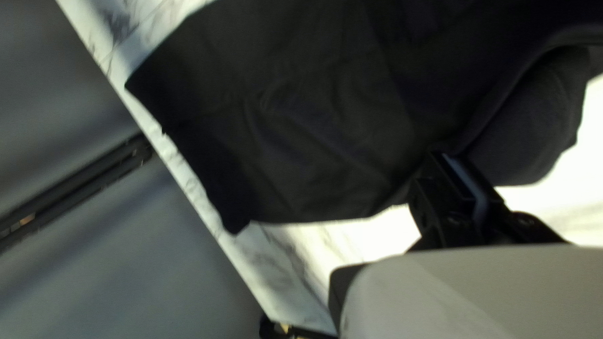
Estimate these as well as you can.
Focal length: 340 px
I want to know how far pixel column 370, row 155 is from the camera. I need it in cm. 37.3 centimeters
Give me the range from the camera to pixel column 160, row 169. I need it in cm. 65.5 centimeters
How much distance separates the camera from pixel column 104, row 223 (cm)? 58.5 centimeters
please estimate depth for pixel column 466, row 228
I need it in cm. 11.2 centimeters
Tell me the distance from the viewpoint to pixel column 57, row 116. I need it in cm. 54.9 centimeters
